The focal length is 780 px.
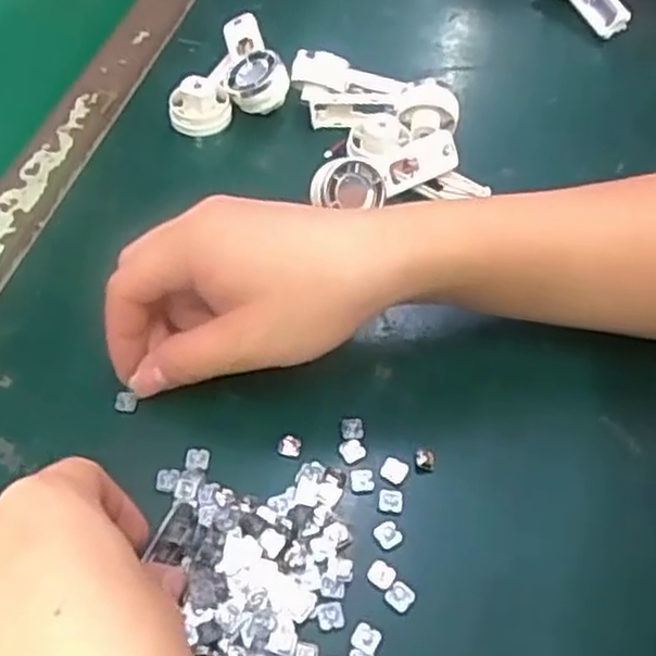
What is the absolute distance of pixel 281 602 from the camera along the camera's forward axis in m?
0.326

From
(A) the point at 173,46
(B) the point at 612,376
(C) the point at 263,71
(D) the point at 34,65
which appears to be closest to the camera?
(B) the point at 612,376

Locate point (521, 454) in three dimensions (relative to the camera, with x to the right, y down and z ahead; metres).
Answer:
(0.091, 0.059, 0.377)

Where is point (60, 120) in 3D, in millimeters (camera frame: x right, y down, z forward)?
(-174, -135, 494)

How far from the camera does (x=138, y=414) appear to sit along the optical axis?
1.234 feet

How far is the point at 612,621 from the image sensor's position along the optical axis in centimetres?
33.3

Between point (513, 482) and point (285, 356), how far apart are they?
0.393 feet

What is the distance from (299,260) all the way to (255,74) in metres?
0.208

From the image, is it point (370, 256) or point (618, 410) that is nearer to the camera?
point (370, 256)

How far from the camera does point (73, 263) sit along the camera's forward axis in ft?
1.419

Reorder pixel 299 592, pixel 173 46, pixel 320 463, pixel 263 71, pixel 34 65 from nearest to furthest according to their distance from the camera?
pixel 299 592
pixel 320 463
pixel 263 71
pixel 173 46
pixel 34 65

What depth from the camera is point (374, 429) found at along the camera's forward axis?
1.245ft

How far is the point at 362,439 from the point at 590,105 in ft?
1.000

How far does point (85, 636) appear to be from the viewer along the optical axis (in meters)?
0.209

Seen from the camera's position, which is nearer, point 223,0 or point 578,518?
point 578,518

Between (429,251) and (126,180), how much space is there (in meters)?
0.231

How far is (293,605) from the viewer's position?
12.85 inches

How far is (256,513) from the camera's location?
0.348 m

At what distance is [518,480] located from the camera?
36.8 cm

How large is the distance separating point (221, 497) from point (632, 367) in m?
0.215

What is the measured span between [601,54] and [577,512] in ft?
1.180

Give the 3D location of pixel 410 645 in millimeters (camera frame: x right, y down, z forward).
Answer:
(32, 126, 322)
